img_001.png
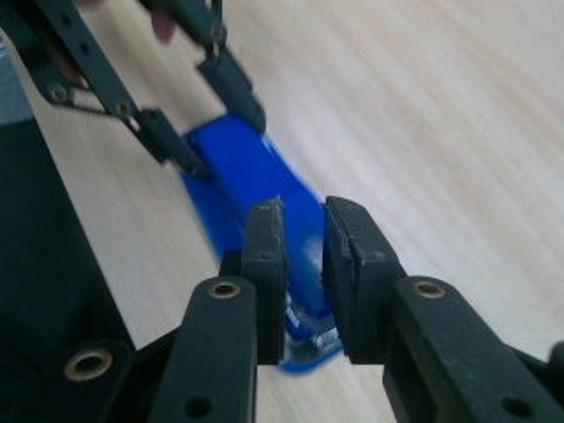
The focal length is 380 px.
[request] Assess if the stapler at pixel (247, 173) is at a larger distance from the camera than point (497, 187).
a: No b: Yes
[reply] a
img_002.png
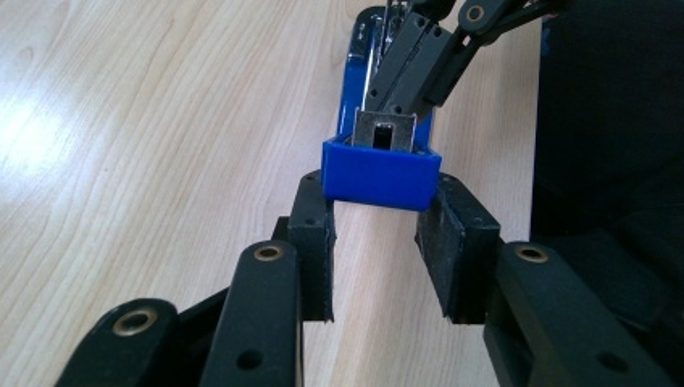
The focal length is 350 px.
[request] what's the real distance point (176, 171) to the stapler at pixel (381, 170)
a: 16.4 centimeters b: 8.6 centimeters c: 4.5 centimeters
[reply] a
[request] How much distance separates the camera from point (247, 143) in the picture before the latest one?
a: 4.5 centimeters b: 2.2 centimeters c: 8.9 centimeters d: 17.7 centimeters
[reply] d
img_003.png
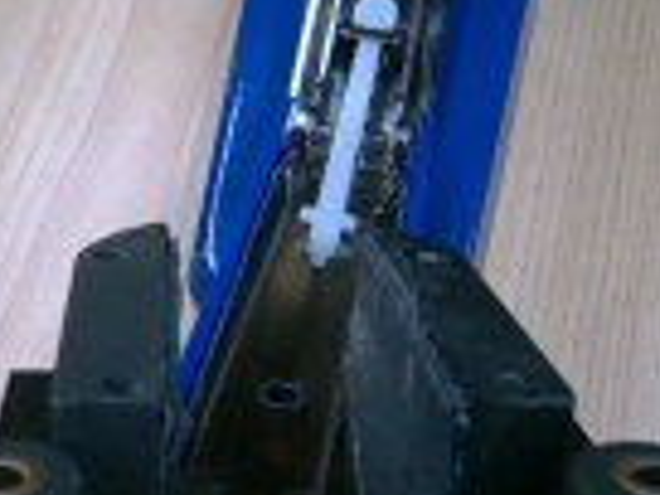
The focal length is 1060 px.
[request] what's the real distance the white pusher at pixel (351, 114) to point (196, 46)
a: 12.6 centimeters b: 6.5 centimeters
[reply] b
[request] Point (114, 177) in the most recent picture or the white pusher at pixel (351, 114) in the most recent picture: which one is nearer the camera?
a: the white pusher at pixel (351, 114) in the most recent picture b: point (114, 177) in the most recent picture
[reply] a
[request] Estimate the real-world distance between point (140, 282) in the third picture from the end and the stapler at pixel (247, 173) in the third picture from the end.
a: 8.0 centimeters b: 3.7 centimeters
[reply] a
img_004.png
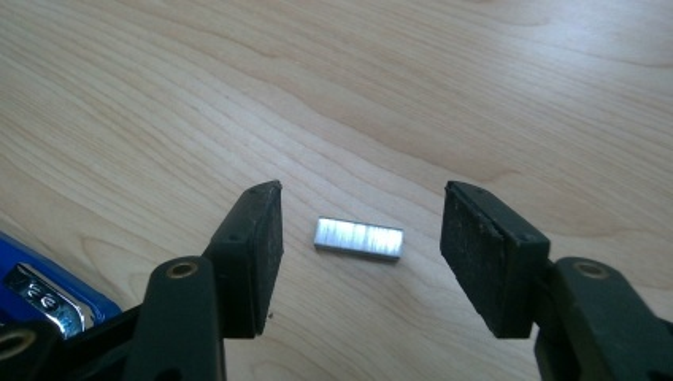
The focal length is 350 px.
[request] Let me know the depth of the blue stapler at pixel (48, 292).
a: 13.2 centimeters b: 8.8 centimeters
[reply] a
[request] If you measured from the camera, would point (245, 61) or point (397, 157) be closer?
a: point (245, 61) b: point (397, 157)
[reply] b
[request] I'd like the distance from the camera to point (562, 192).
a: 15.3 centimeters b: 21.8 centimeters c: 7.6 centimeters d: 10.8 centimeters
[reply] a
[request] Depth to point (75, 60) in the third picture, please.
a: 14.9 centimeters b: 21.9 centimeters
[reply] b
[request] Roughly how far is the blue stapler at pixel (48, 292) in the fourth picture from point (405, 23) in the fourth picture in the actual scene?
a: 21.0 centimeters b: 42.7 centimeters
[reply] a
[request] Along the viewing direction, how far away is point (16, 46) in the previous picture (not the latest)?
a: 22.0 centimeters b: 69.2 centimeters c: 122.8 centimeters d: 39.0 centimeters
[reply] a
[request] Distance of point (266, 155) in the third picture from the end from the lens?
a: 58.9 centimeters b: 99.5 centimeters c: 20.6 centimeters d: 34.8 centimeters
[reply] c
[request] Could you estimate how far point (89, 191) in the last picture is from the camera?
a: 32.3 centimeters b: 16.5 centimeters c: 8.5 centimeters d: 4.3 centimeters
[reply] b
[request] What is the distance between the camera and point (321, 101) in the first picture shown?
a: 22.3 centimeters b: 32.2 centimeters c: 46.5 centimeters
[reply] a
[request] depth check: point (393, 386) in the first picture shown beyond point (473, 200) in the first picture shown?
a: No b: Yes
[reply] a
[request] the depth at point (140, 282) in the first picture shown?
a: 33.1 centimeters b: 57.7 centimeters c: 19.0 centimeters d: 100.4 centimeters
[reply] c
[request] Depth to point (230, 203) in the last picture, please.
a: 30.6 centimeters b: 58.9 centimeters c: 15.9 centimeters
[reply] c
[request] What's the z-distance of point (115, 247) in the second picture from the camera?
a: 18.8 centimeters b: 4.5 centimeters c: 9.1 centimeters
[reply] a
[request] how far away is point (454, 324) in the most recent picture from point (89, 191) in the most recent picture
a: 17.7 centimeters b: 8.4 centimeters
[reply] a
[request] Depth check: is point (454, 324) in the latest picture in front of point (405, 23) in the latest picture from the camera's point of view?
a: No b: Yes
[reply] b
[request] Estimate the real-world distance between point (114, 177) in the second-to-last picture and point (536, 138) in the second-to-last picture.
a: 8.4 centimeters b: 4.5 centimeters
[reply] a
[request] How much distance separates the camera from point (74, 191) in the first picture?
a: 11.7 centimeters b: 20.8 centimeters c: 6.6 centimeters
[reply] b
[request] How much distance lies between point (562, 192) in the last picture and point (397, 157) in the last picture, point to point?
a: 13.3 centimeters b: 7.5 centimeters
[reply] b
